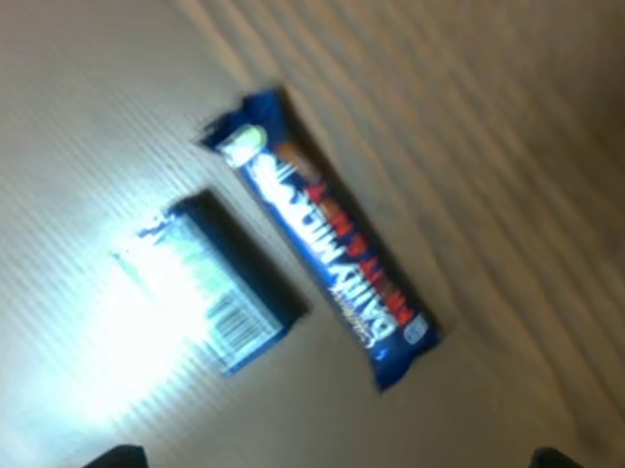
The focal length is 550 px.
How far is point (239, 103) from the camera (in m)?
0.240
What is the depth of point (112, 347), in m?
0.284
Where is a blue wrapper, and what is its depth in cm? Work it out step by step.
Location: (266, 147)
Opposite edges: (237, 110), (416, 358)
Span in the image = sqrt((416 - 237)**2 + (358 - 110)**2) = 306 px
Actual span ~ 12.8 cm
Depth = focal length * actual span / span in the image = 550 * 12.8 / 306 = 23.0 cm
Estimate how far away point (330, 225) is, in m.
0.231
